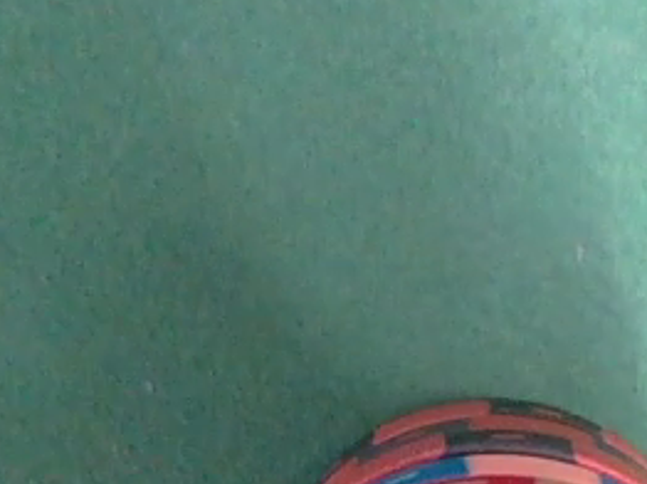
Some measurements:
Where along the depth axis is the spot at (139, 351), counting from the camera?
The depth at the spot at (139, 351) is 8.7 centimeters.

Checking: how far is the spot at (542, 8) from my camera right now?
The distance between the camera and the spot at (542, 8) comes out to 7.5 centimeters.

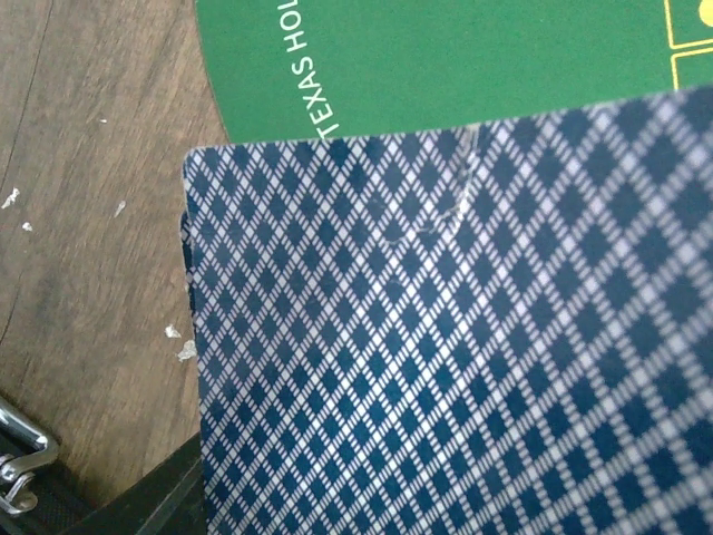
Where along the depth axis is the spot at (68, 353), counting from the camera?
The depth at the spot at (68, 353) is 24.2 centimeters.

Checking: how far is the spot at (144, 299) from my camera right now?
The distance between the camera and the spot at (144, 299) comes out to 23.3 centimeters.

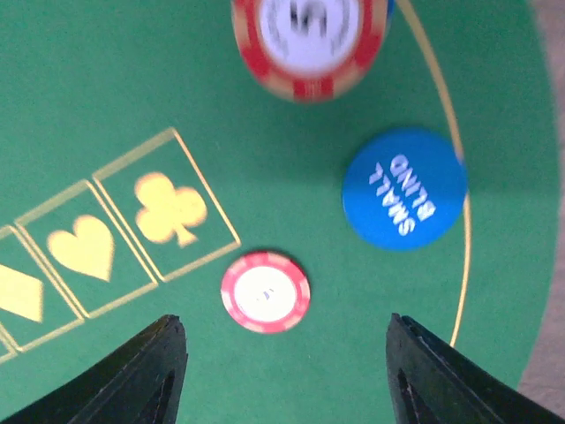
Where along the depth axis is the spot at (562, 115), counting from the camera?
The depth at the spot at (562, 115) is 12.9 centimeters.

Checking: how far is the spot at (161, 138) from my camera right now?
The distance between the camera and the spot at (161, 138) comes out to 14.1 centimeters.

